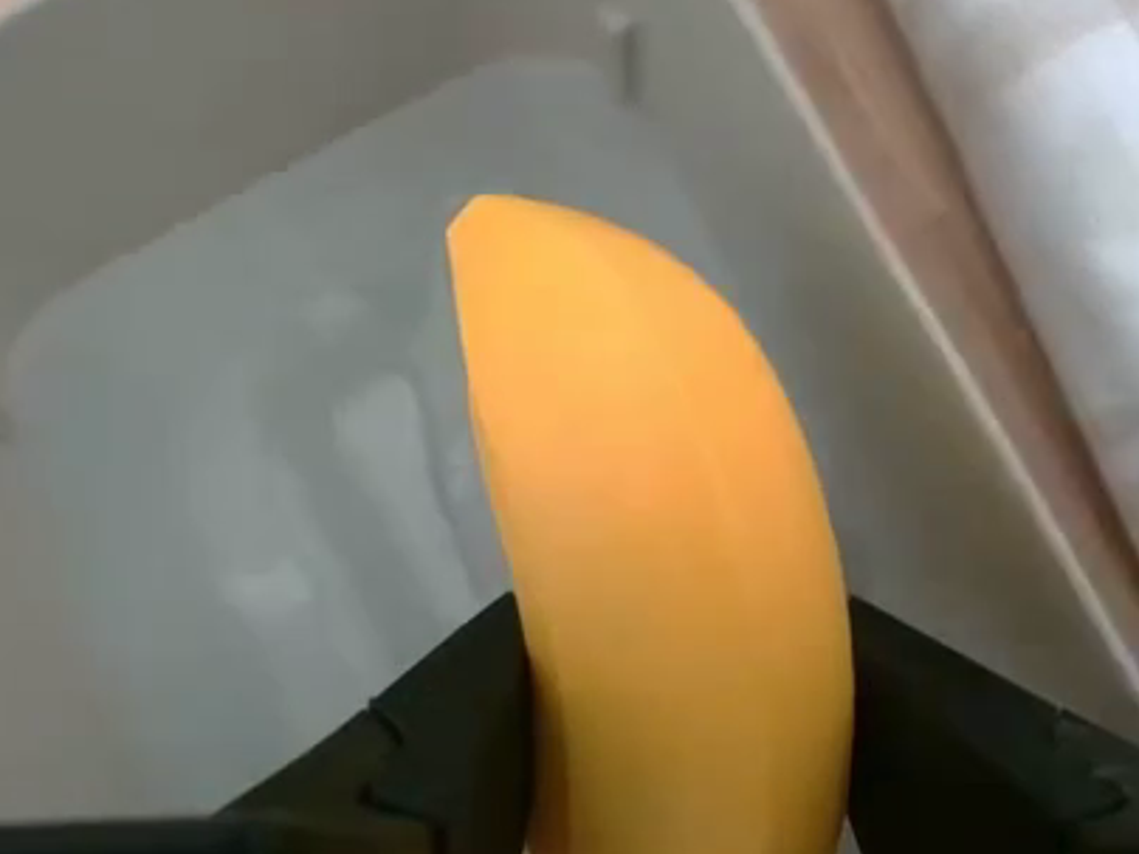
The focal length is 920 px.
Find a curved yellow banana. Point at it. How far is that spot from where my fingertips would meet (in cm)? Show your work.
Where the fingertips would meet: pixel (695, 645), depth ≈ 11.0 cm
Curved yellow banana: pixel (649, 477), depth ≈ 7.9 cm
Forward = object depth − fingertip depth = 7.9 − 11.0 = -3.1 cm
Right of the fingertips ≈ -0.7 cm
Down from the fingertips ≈ -2.0 cm
Distance = √(forward² + right² + down²) = √((-3.1)² + (-0.7)² + (-2.0)²) = 3.8 cm
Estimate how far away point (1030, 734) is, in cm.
7.0
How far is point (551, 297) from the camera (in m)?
0.09
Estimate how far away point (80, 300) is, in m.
0.15
